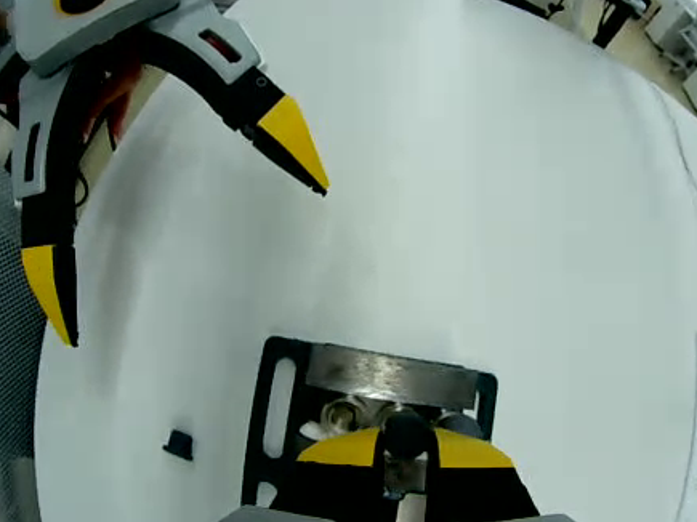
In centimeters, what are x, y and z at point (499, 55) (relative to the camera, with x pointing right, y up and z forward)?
(15.7, 23.1, 29.9)

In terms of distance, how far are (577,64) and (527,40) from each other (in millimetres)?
77

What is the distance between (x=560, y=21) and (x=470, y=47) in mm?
2246

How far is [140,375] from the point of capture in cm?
17.4

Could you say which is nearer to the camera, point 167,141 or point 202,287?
point 202,287

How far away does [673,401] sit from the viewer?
0.576 ft

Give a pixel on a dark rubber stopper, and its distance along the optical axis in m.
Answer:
(406,437), 0.114 m

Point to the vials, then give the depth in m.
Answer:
(343, 418), 0.133 m

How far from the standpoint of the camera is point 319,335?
0.190 meters

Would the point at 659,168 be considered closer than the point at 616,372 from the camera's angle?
No

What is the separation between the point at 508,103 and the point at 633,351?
248 mm

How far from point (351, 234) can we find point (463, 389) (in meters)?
0.115

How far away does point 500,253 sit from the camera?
0.700 ft

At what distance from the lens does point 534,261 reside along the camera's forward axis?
213 millimetres

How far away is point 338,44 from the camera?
0.927 ft

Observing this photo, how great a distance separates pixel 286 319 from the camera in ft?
0.629

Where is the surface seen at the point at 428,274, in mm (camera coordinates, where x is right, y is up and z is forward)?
(49, -8, 206)

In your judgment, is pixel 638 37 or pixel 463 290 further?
pixel 638 37

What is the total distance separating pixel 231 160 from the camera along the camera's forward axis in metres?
0.228
